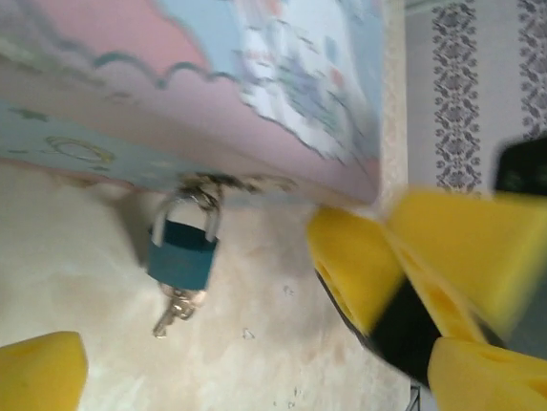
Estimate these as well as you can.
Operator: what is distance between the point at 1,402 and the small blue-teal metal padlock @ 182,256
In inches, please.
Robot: 3 inches.
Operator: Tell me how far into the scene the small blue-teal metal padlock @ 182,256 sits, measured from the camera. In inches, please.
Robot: 5 inches.
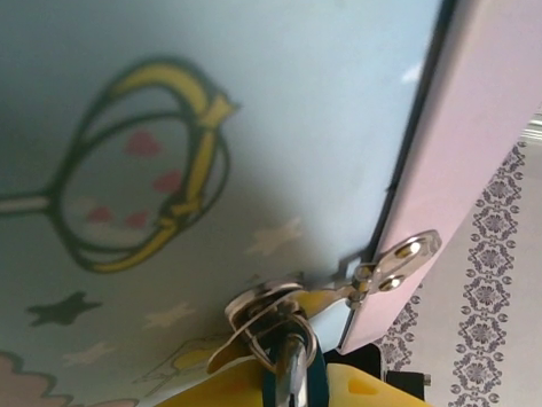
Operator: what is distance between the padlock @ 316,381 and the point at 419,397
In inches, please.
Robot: 5 inches.
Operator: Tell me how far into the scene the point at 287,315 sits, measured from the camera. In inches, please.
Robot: 3 inches.
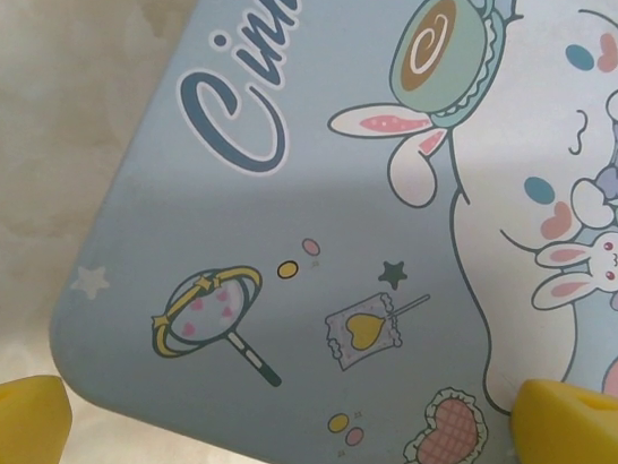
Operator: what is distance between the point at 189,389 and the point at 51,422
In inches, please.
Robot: 1 inch.
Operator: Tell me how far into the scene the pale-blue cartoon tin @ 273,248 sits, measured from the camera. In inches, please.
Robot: 3 inches.
